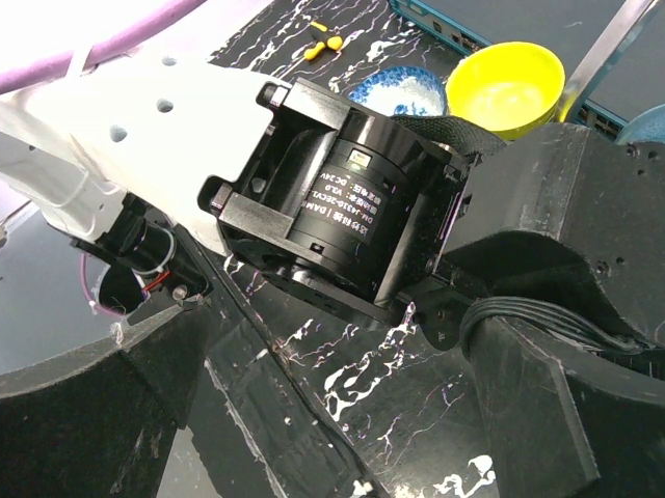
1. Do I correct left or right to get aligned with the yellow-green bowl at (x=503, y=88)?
right
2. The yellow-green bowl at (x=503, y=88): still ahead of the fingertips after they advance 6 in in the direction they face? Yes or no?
yes
